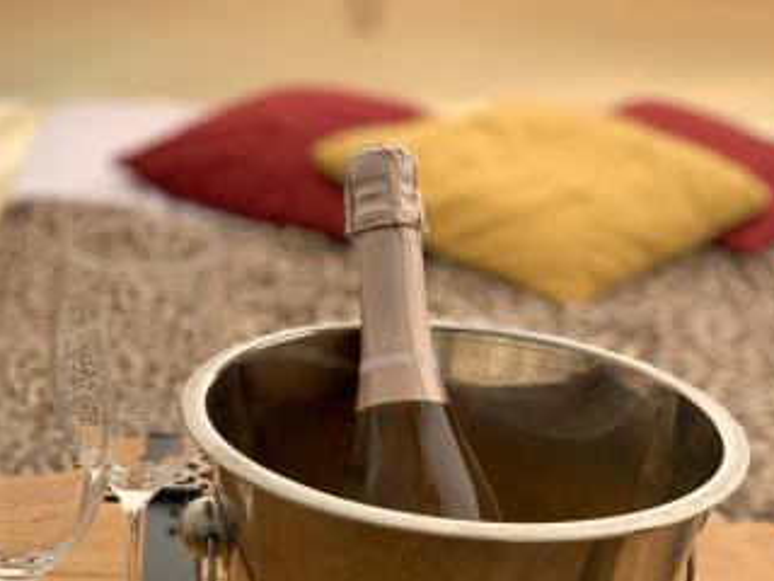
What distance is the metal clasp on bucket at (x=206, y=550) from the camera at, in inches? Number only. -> 41
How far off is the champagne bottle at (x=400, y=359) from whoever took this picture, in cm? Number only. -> 105
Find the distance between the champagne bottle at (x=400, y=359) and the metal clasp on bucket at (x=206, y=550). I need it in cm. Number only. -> 12
